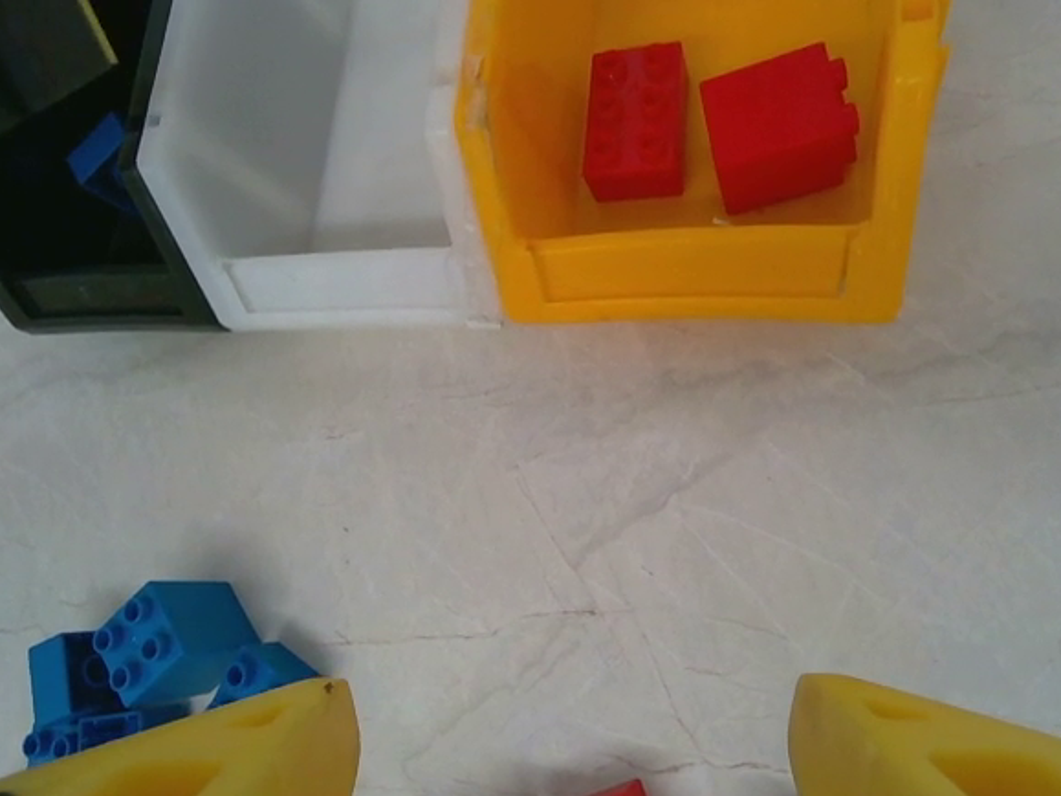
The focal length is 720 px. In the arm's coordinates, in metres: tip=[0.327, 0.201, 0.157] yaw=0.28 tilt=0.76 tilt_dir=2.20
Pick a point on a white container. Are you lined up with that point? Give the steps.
White container: pixel (301, 164)
Where the gripper would land if it went straight down: (712, 661)
Offset right in the image ≈ -0.153 m
Offset up in the image ≈ 0.198 m
Image right, in the arm's axes = (cos(yaw), sin(yaw)) = (cos(0.28), sin(0.28)) = (0.961, 0.276)
Image up, in the arm's axes = (-sin(yaw), cos(yaw)) = (-0.276, 0.961)
Move = offset right × image right + offset up × image up = -0.153 × (0.961, 0.276) + 0.198 × (-0.276, 0.961) = (-0.202, 0.148) m
Target = tip + move = (0.327, 0.201) + (-0.202, 0.148) = (0.125, 0.349) m
Length of the move = √((-0.202)² + 0.148²) = 0.250 m
Lined up (within 0.02 m)? 0.250 ≥ 0.02, so no
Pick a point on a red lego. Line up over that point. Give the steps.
Red lego: pixel (634, 138)
Where the gripper would land if it went straight down: (712, 661)
Offset right in the image ≈ -0.012 m
Offset up in the image ≈ 0.171 m
Image right, in the arm's axes = (cos(yaw), sin(yaw)) = (cos(0.28), sin(0.28)) = (0.961, 0.276)
Image up, in the arm's axes = (-sin(yaw), cos(yaw)) = (-0.276, 0.961)
Move = offset right × image right + offset up × image up = -0.012 × (0.961, 0.276) + 0.171 × (-0.276, 0.961) = (-0.059, 0.161) m
Target = tip + move = (0.327, 0.201) + (-0.059, 0.161) = (0.268, 0.362) m
Length of the move = √((-0.059)² + 0.161²) = 0.171 m
Lined up before moving (within 0.02 m)? 0.171 ≥ 0.02, so no
